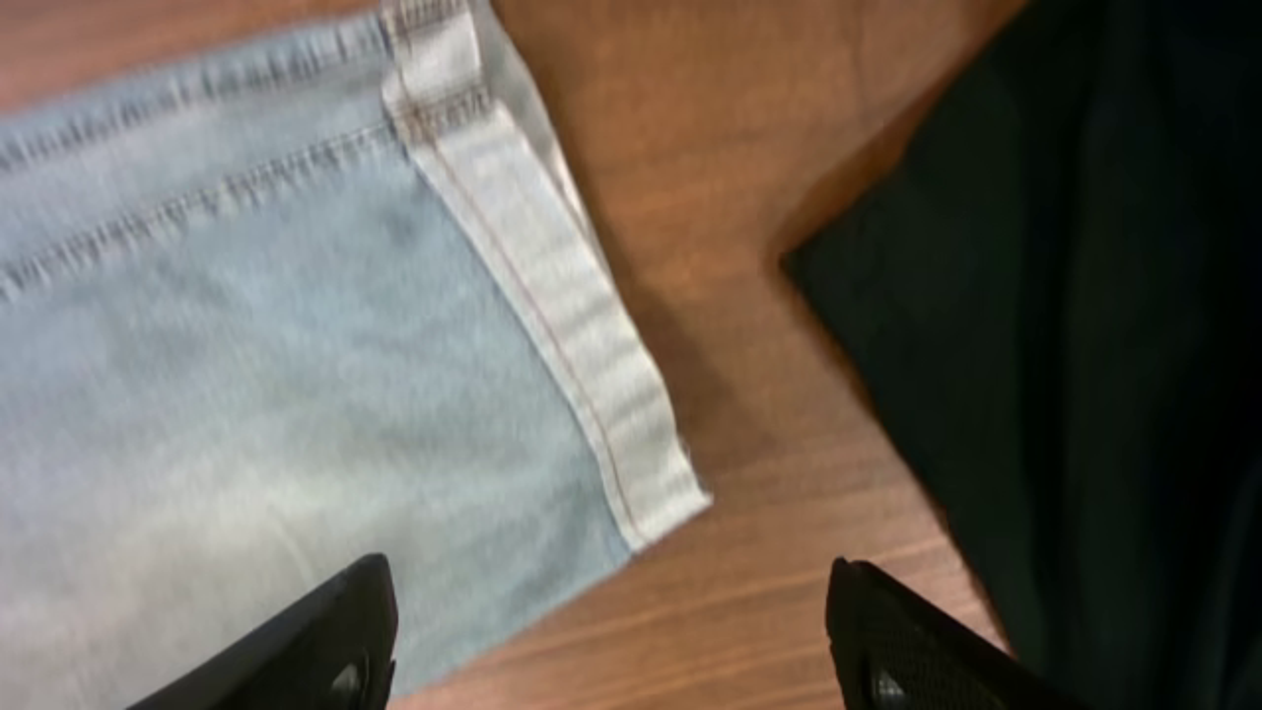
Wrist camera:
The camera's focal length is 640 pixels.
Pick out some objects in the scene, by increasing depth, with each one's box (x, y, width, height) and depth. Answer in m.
- light blue denim cloth: [0, 0, 708, 710]; 0.235 m
- black cloth: [785, 0, 477, 710]; 0.236 m

